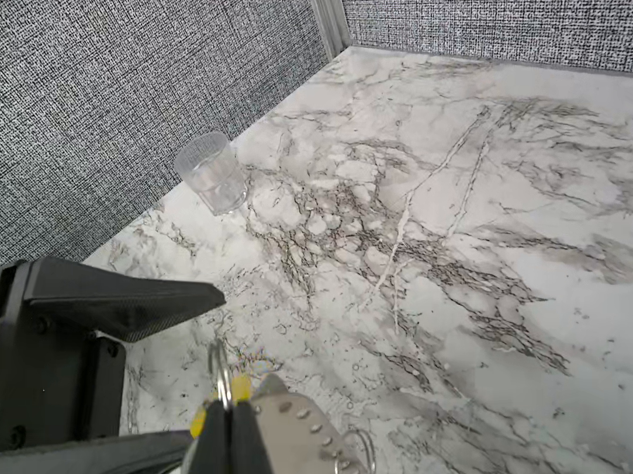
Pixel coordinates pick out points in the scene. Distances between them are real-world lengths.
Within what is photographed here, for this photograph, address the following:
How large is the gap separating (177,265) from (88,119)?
0.967ft

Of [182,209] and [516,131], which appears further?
[182,209]

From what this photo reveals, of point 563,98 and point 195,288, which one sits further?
point 563,98

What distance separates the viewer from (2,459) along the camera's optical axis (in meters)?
0.122

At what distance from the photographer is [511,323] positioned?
1.172 feet

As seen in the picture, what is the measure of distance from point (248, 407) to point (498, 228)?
373 millimetres

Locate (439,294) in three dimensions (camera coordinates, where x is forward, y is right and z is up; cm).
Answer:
(38.9, 10.4, -4.6)

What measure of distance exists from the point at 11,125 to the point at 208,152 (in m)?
0.313

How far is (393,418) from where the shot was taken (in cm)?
33.5

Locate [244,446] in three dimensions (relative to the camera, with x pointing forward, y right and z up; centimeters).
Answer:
(7.8, -1.5, -3.8)

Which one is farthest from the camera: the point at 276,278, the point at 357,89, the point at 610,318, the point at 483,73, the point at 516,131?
the point at 357,89

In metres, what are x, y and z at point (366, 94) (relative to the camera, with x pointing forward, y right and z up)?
(0.640, 0.074, 0.214)

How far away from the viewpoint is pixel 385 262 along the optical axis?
42.7cm

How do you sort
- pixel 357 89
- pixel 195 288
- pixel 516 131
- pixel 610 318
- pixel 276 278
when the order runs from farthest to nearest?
pixel 357 89 > pixel 516 131 > pixel 276 278 > pixel 610 318 > pixel 195 288

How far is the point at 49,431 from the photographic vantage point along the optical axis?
0.151 meters

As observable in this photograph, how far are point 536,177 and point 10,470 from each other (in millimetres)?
467

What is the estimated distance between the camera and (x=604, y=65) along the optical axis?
1.752 feet

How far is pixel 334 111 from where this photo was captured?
64.0 centimetres

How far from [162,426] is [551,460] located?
1.015 ft

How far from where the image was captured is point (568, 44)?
0.547 meters

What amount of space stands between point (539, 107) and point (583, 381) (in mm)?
302

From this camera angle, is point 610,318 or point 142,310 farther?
point 610,318

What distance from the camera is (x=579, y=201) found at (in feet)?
1.347
